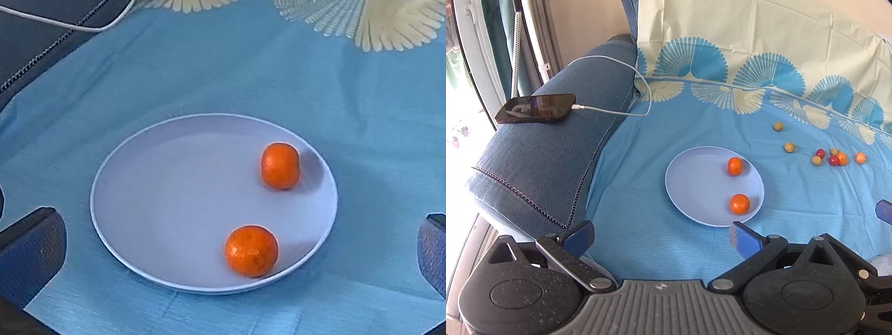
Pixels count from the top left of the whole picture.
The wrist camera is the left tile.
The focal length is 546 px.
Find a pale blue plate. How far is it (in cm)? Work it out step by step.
Pixel: (176, 182)
Endpoints: (89, 203), (337, 203)
Apparent size = 337 − 89 = 248 px
True size ≈ 19.8 cm
Distance from the camera = focal length × true size / apparent size = 546 × 19.8 / 248 = 43.6 cm
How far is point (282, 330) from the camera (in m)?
0.348
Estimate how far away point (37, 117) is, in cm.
53.6
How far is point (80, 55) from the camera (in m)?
0.618
